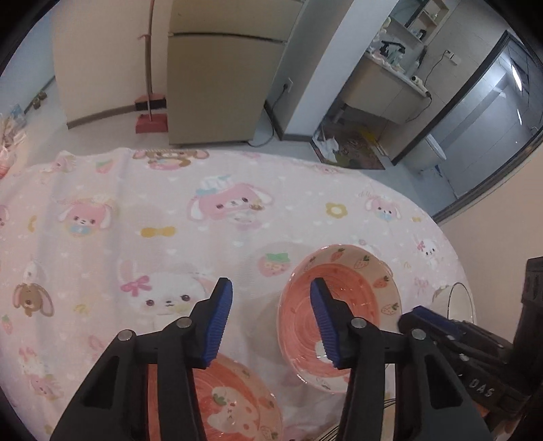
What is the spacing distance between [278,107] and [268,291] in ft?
4.872

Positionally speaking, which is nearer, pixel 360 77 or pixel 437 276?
pixel 437 276

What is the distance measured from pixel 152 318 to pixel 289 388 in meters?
0.141

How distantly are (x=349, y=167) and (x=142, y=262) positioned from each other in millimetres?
1616

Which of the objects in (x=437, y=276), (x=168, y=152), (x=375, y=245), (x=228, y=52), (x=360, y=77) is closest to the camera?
(x=168, y=152)

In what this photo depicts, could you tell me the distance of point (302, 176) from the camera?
0.271 metres

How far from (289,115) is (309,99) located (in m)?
0.190

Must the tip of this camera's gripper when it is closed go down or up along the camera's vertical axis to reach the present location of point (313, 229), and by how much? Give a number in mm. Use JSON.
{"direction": "up", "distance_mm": 34}

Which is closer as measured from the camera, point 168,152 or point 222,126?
point 168,152

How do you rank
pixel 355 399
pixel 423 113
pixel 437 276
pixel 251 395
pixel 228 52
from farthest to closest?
1. pixel 423 113
2. pixel 228 52
3. pixel 437 276
4. pixel 251 395
5. pixel 355 399

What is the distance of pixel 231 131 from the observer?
1121 millimetres

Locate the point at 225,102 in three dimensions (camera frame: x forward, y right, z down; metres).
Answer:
(0.914, -0.235, -0.653)

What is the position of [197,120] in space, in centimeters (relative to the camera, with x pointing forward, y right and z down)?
(96.8, -39.9, -58.8)

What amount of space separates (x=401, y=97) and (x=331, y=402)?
1790mm

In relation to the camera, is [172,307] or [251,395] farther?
[172,307]

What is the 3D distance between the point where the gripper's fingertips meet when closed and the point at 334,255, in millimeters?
67

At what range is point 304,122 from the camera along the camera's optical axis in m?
1.295

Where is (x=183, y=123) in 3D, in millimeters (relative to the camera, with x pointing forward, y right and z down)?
(955, -474, -573)

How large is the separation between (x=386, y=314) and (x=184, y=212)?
0.734ft

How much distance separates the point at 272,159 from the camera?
26.8 centimetres

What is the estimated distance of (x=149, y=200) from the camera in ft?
0.632

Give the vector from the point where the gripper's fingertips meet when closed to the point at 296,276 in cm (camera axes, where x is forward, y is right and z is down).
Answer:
(2.6, 2.0, 0.2)

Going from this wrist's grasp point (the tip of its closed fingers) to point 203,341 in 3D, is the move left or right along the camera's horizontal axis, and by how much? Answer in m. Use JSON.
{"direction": "left", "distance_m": 0.025}

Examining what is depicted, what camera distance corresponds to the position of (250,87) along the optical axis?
0.866 metres

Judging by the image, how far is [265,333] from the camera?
0.173 meters

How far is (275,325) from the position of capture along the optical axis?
17.9cm

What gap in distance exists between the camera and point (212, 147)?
119.7 centimetres
